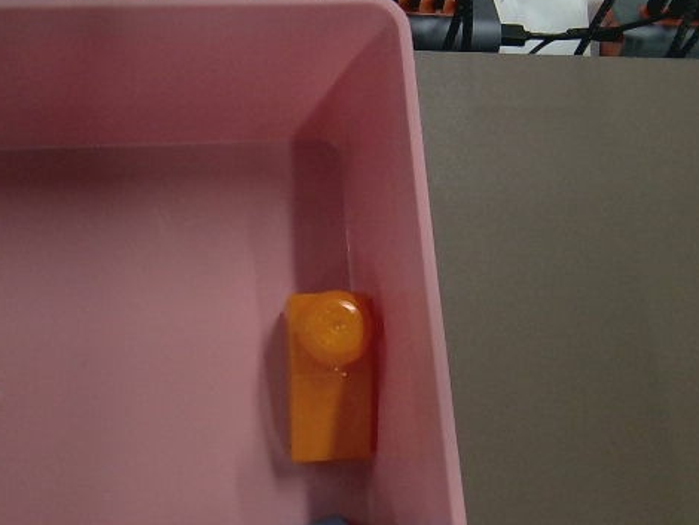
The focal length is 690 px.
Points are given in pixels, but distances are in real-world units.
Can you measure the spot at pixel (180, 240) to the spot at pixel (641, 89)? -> About 24.2 centimetres.
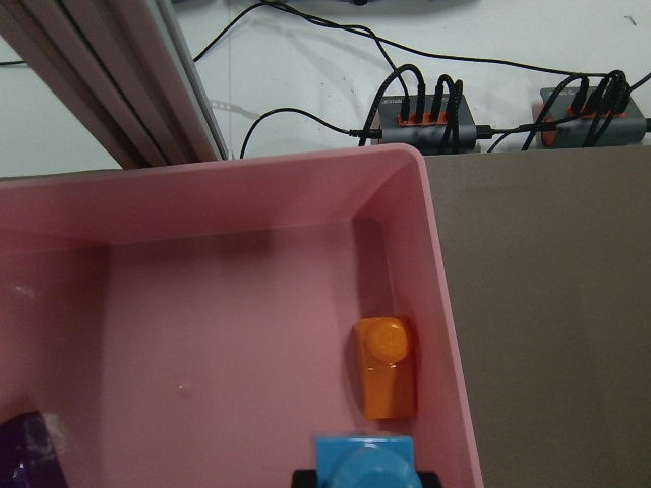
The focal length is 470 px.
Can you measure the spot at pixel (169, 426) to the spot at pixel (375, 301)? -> About 16.5 centimetres.
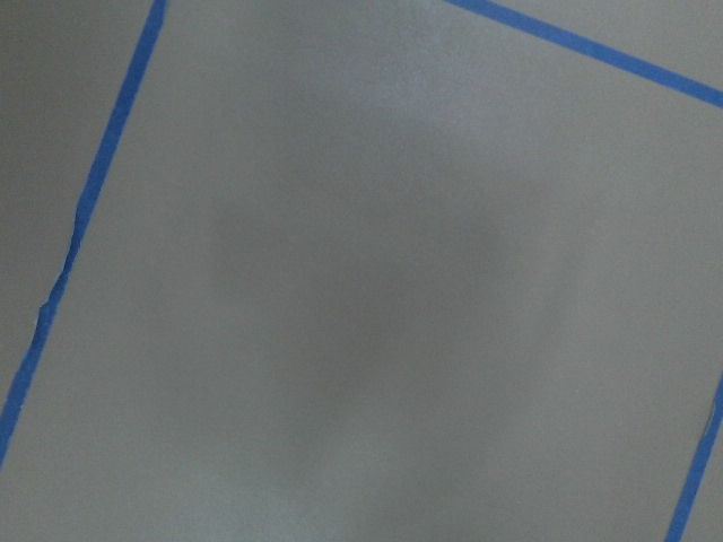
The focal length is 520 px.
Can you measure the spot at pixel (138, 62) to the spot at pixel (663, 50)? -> About 31.9 centimetres.
